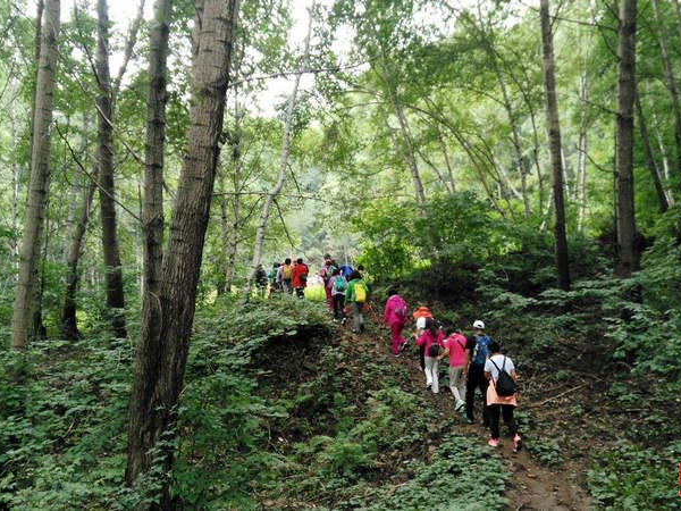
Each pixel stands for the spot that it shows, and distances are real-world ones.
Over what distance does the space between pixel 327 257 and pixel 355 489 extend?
26.0 ft

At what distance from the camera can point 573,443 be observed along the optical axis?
6340 mm

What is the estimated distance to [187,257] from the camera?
3797 mm

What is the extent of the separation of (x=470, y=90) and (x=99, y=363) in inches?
529

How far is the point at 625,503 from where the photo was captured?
4.58 meters

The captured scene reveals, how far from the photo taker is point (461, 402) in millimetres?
7669

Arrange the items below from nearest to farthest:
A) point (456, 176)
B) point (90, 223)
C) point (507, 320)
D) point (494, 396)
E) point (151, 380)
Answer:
point (151, 380), point (494, 396), point (507, 320), point (90, 223), point (456, 176)

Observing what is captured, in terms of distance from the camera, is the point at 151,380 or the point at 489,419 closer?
the point at 151,380

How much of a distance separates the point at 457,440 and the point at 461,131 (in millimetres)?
12678

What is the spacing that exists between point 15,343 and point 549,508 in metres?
6.53

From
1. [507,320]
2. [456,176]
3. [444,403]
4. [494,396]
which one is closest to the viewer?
[494,396]

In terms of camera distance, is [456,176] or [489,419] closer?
[489,419]

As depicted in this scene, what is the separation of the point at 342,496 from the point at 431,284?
8332 millimetres

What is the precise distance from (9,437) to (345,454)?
157 inches

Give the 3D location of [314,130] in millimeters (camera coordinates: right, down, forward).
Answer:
(-1071, -5416, 18706)

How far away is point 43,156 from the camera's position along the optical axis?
17.9 feet

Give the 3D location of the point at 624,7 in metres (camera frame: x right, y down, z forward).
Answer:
(5.48, -4.77, 8.07)

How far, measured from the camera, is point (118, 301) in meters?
9.62

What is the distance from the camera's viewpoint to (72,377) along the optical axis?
5622 mm

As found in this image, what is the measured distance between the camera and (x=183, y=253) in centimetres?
377

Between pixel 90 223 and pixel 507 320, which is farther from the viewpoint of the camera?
pixel 90 223

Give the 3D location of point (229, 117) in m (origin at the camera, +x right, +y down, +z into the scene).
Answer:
(-3.99, -5.01, 15.88)

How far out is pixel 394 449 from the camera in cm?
670
